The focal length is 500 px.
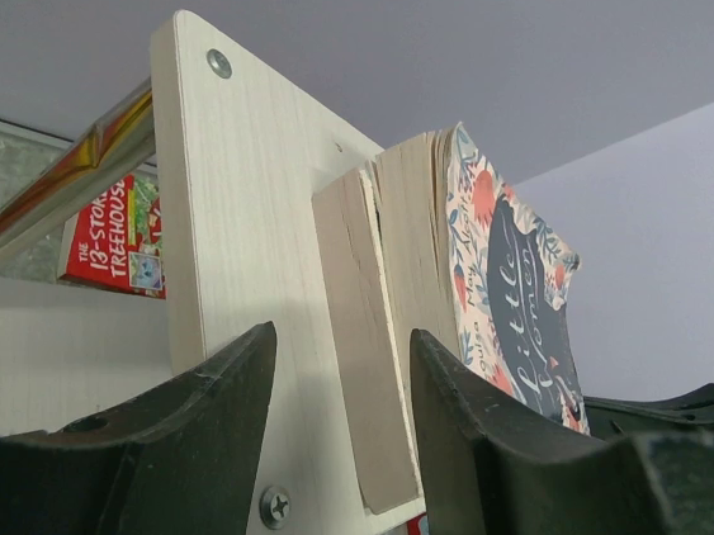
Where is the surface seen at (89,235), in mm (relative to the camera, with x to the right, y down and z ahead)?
(-264, -32, 489)

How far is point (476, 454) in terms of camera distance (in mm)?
64

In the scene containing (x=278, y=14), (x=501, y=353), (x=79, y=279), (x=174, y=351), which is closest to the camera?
(x=174, y=351)

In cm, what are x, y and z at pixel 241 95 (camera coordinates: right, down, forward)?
(-4.6, -6.8, 19.9)

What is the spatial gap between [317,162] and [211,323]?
11.0 cm

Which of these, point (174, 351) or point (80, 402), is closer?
point (174, 351)

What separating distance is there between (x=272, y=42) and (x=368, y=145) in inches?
9.34

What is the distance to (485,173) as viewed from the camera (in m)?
0.226

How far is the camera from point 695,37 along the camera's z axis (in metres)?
0.583

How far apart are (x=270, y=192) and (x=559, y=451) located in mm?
152

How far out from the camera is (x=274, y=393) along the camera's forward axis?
6.15 inches

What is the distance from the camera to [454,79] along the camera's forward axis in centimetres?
57.1

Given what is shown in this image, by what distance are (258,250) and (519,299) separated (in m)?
0.139

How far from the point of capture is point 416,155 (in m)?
0.202

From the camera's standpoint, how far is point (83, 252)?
478 mm

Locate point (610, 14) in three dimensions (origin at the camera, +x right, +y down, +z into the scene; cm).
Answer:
(26.4, -26.3, 51.5)

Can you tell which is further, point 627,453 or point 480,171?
point 480,171

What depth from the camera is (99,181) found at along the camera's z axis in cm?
23.1

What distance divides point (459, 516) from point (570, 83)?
0.663m

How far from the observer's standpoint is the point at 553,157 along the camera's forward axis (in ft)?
2.673

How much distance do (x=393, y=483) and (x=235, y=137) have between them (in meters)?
0.137

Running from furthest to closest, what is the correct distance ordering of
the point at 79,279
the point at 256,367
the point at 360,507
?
the point at 79,279 > the point at 360,507 > the point at 256,367

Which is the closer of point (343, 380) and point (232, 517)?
point (232, 517)
